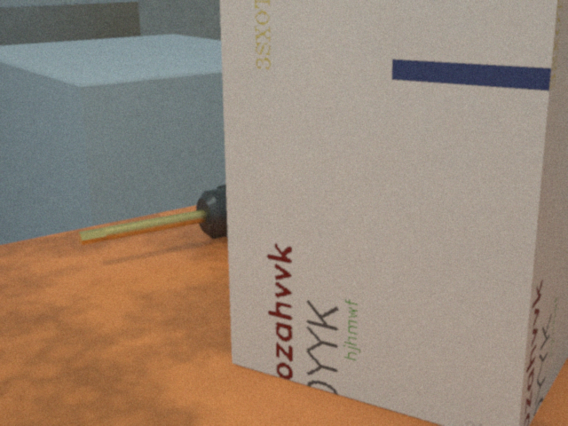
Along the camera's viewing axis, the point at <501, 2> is 17 centimeters out.
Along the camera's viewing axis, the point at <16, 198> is 156 centimeters out.
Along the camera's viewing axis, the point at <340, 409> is 22 centimeters out.
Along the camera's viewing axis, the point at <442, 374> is 21 centimeters out.
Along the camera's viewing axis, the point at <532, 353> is 20 centimeters out.
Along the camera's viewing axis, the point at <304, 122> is 21 centimeters out.
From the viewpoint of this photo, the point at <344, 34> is 19 centimeters away.
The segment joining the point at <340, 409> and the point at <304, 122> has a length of 8 centimeters.
